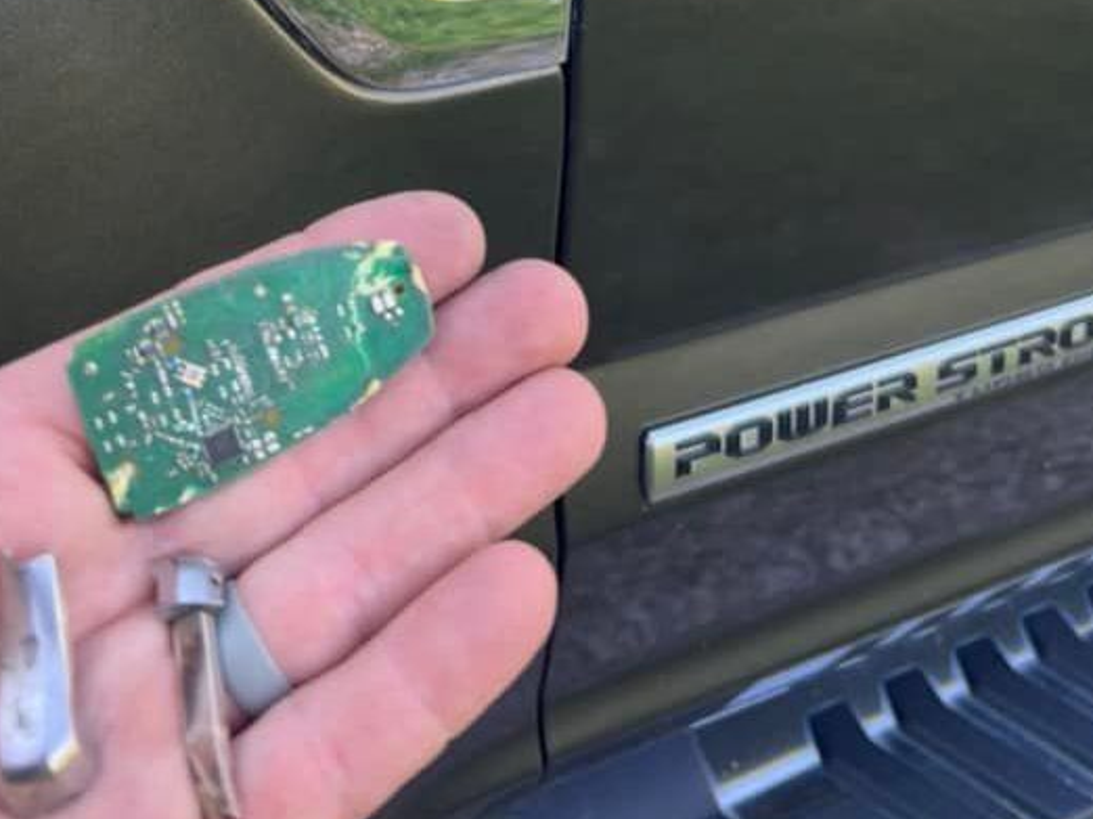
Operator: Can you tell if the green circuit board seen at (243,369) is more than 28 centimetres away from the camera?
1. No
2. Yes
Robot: 2.
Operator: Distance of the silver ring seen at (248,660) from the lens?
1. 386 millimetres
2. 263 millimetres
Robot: 1.
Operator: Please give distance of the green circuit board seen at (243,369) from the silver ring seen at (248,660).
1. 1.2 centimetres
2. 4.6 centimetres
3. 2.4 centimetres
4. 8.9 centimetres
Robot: 2.
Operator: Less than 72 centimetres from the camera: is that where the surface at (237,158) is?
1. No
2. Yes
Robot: 2.
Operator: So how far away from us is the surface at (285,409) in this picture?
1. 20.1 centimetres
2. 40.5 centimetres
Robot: 2.
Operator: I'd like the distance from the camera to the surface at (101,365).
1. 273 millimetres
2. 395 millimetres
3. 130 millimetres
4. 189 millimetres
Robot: 2.
